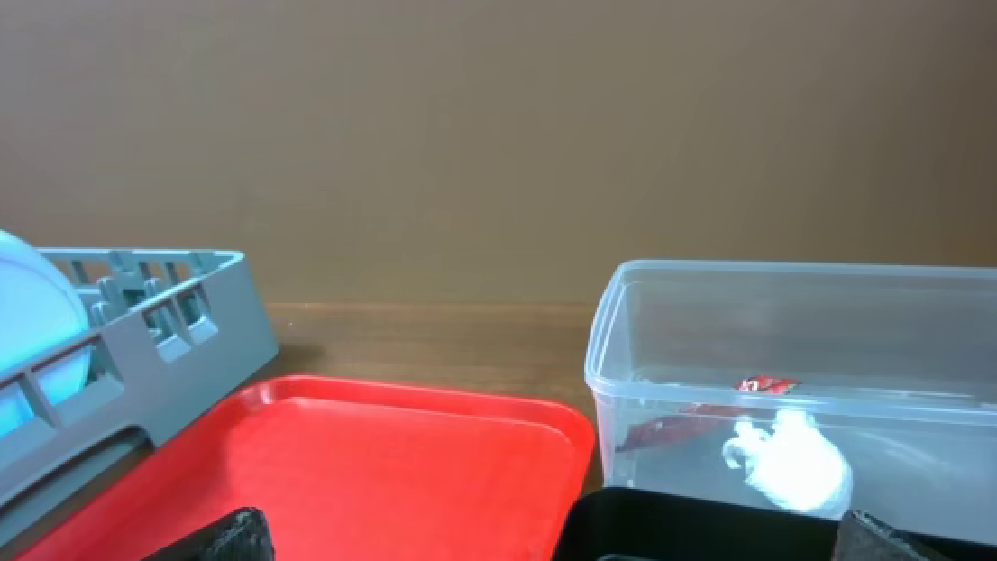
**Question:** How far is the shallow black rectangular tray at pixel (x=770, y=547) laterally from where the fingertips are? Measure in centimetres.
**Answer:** right by 11.1 centimetres

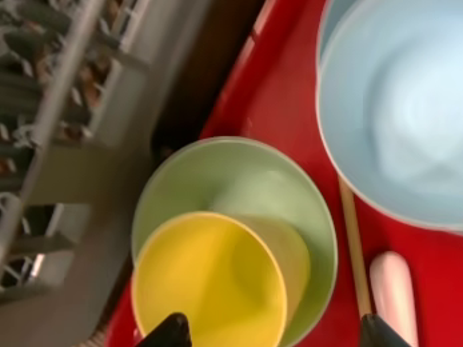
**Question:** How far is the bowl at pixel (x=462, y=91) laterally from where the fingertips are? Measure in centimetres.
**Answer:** right by 10.0 centimetres

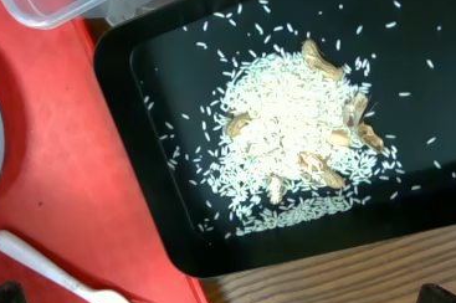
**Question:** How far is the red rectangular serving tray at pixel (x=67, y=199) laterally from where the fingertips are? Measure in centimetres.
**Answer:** left by 13.0 centimetres

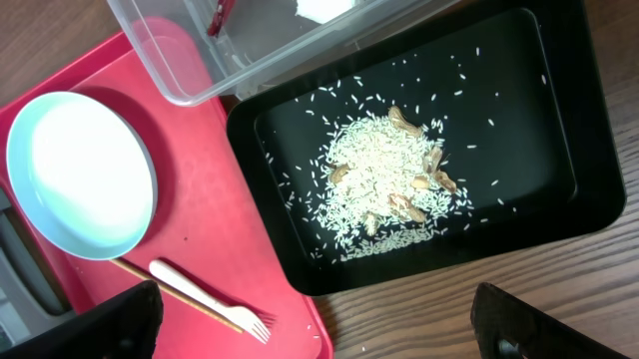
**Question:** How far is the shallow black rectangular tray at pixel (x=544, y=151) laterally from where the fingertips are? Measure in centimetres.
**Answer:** right by 18.6 centimetres

